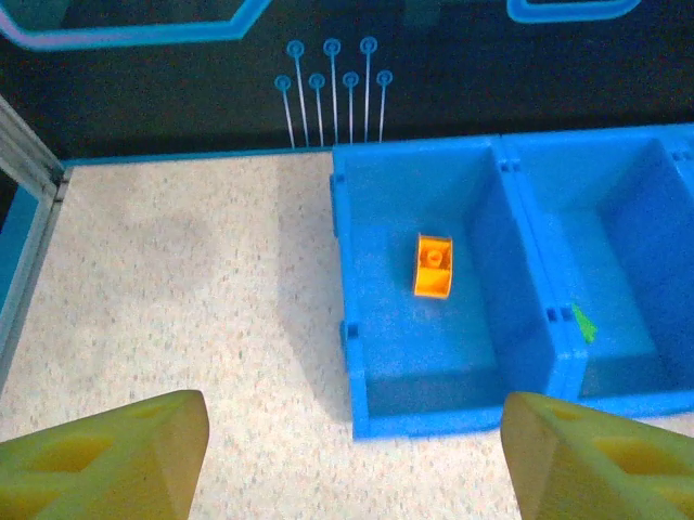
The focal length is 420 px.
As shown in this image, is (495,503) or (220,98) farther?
(220,98)

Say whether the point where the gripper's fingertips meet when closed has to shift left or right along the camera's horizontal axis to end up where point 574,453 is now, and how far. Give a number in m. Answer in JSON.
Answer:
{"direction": "right", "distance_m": 0.034}

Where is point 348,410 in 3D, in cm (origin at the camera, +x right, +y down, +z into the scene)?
(0.2, 13.4, 37.6)

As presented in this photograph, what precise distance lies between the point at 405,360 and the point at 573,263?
0.208 meters

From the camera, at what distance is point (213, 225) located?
0.470m

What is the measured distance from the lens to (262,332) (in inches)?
16.18

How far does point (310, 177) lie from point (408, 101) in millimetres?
143

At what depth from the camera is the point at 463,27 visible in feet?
1.354

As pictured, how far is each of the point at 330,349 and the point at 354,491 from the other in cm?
12.2

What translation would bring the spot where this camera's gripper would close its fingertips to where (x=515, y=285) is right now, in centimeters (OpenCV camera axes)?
(13.6, -1.3, 24.9)

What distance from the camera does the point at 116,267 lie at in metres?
0.447

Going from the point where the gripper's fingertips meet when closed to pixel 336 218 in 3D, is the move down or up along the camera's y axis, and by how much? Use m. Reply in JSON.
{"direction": "up", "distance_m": 0.068}

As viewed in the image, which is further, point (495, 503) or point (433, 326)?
point (433, 326)

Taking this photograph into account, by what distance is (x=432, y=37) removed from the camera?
420mm

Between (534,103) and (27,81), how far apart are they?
56.1cm

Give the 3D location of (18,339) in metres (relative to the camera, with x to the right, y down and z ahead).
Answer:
(-0.325, 0.080, 0.414)

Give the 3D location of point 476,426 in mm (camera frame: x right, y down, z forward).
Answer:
(100, 129, 325)

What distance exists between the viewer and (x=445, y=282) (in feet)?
1.311

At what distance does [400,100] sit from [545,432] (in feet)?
1.526

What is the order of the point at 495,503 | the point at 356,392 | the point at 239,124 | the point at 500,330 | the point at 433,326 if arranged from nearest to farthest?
the point at 356,392 → the point at 495,503 → the point at 500,330 → the point at 433,326 → the point at 239,124

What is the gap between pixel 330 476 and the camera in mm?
351

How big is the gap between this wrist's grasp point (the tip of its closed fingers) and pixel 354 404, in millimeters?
215

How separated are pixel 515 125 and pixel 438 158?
0.210 m

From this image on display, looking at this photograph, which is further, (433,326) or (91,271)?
(91,271)

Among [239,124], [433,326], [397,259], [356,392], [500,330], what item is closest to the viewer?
[356,392]

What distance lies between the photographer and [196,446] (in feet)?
0.291

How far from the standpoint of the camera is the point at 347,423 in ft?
1.216
